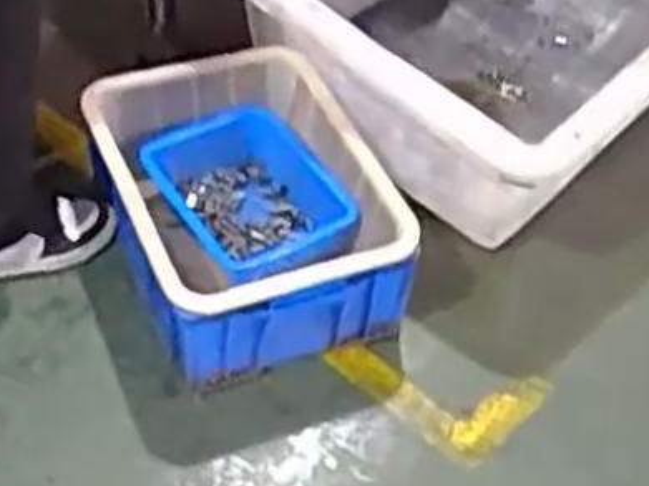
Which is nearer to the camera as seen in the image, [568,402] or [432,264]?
[568,402]

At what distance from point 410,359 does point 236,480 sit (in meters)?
0.333

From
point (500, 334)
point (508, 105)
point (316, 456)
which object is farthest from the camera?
point (508, 105)

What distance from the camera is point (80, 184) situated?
174.1 centimetres

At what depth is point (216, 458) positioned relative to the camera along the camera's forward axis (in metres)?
1.527

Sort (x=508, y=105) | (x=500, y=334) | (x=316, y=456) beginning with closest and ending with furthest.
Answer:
(x=316, y=456), (x=500, y=334), (x=508, y=105)

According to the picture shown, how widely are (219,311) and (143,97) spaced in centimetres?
41.5

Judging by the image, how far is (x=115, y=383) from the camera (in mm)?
1590

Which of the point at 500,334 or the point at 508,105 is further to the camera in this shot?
the point at 508,105

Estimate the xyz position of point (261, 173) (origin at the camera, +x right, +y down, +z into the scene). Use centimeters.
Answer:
(-9.6, -10.7, 175.6)

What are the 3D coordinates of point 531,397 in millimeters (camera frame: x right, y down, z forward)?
(302, 225, 1629)

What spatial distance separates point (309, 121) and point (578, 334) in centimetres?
51.7

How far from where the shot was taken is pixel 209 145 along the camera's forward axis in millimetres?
1777

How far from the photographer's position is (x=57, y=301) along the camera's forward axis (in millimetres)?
1662

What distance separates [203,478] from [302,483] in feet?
0.432

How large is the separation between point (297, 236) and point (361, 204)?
0.112 m

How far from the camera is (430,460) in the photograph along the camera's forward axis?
155.5 cm

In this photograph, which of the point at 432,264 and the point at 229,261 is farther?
the point at 432,264

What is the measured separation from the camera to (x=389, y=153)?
179.7 centimetres

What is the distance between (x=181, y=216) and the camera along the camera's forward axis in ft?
5.630

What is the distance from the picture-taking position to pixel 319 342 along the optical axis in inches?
64.79

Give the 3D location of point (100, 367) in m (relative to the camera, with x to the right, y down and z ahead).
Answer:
(-0.311, 0.174, 1.604)

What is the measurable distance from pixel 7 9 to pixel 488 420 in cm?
83.7
